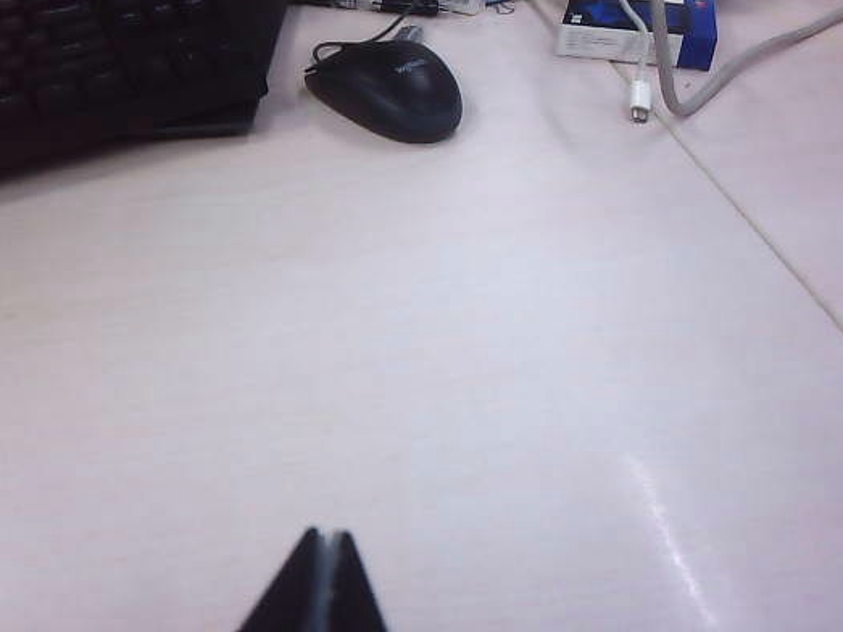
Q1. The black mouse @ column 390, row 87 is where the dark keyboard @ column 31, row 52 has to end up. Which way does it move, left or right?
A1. right

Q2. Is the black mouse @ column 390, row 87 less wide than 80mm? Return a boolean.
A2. true

